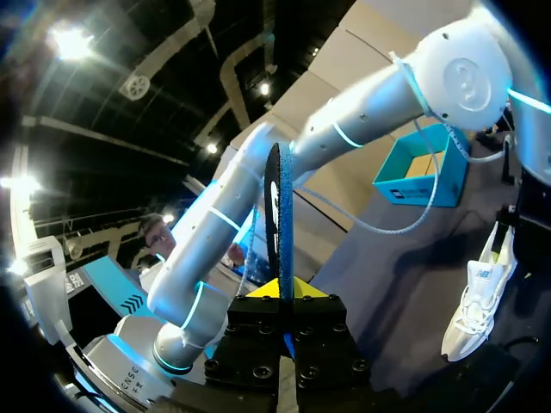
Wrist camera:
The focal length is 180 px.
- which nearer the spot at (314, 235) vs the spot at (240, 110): The spot at (314, 235).
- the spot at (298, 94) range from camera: 6.4 feet.
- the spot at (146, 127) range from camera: 9.7 feet.
